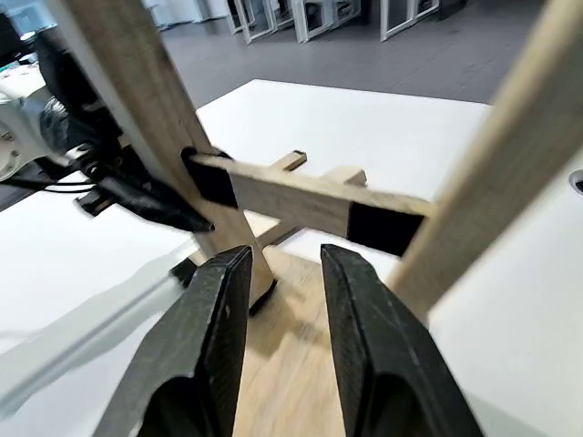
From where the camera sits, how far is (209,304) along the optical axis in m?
0.07

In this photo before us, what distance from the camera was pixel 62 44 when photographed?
0.469ft

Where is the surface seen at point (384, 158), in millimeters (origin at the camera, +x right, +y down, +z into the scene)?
(121, -97, 351)

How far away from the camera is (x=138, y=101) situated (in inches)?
5.32

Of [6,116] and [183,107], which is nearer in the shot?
[183,107]

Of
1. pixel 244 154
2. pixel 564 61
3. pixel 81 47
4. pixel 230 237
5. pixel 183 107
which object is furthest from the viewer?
pixel 244 154

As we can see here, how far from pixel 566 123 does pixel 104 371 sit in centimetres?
31.8

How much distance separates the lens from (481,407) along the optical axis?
0.538 feet

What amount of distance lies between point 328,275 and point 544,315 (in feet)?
0.64

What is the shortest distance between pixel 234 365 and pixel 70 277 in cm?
35.5

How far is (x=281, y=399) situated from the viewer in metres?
0.17

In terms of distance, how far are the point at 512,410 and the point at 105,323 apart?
329 millimetres

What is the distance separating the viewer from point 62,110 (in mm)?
180

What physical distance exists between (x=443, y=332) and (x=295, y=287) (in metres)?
0.11

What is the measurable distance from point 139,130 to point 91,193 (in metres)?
0.06

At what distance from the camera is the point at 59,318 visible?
0.29m

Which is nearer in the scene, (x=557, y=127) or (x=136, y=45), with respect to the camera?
(x=557, y=127)

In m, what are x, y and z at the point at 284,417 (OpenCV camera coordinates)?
(-0.003, 0.105, 0.159)

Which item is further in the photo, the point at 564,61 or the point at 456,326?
the point at 456,326

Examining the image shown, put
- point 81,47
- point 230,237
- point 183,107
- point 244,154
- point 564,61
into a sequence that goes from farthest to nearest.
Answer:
point 244,154, point 230,237, point 183,107, point 81,47, point 564,61

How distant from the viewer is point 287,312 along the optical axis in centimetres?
20.4

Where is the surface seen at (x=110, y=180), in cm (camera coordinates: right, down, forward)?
(-10.6, -3.2, 16.4)

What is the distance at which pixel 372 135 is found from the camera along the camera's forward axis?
15.50 inches
